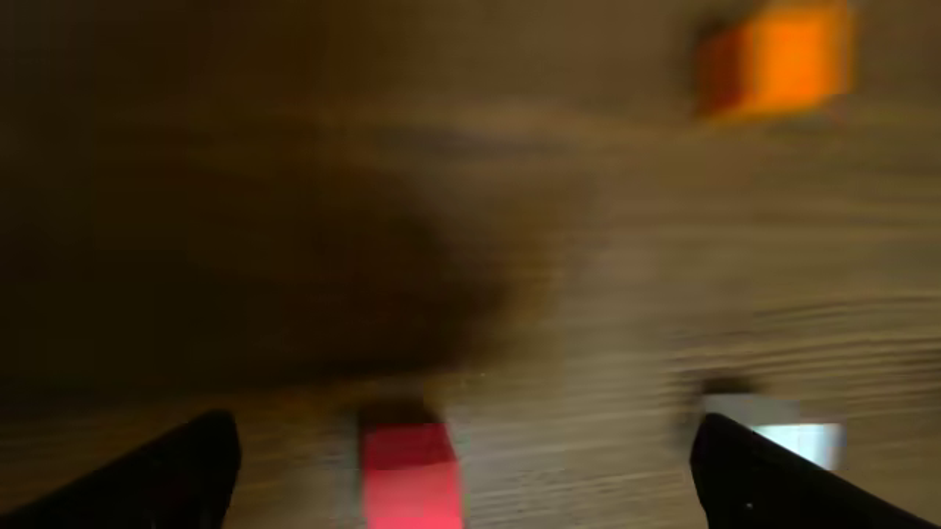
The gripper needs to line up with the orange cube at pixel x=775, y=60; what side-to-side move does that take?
8.7 cm right
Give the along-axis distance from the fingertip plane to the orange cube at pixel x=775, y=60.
8.8 cm
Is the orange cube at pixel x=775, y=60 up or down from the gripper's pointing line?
up
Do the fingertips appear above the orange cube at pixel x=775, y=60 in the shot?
no
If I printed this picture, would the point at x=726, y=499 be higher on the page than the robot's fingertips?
no
